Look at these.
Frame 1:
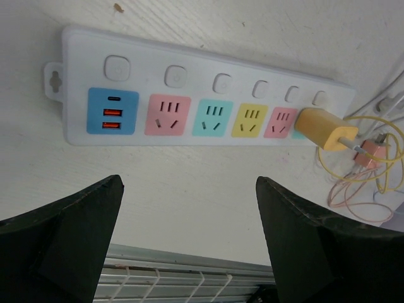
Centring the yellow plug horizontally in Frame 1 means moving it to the left.
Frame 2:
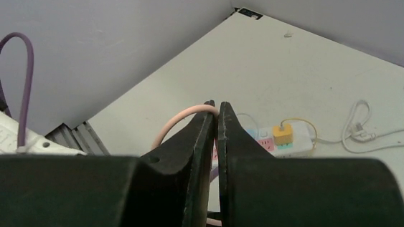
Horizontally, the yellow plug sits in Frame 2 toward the right.
